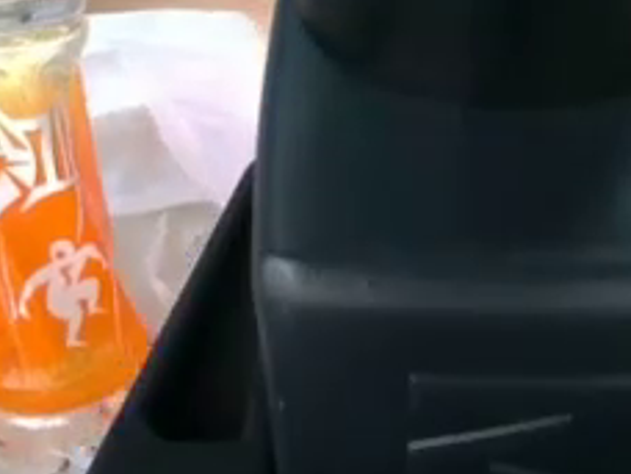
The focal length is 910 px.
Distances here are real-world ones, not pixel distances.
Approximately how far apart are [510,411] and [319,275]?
18 mm

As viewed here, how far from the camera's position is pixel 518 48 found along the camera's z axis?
6.5 centimetres

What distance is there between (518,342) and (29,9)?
265 millimetres

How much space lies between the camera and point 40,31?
0.293m

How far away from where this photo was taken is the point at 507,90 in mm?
67

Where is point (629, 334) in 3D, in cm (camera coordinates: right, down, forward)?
(2.1, 0.6, 5.9)

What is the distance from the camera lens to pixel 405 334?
0.199 feet

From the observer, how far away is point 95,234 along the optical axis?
13.02 inches

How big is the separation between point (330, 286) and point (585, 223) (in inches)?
0.70

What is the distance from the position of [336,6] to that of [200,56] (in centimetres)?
31.8

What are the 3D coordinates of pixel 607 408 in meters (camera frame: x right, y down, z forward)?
(0.021, 0.012, 0.064)

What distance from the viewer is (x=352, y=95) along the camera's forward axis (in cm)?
7.0

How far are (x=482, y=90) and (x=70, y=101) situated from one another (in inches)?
10.42

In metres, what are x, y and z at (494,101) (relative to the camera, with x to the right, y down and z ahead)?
(0.014, -0.010, 0.068)

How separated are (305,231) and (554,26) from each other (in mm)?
23

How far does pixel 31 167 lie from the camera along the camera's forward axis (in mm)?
307

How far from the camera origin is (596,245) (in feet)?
0.193

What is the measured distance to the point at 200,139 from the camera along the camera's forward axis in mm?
391
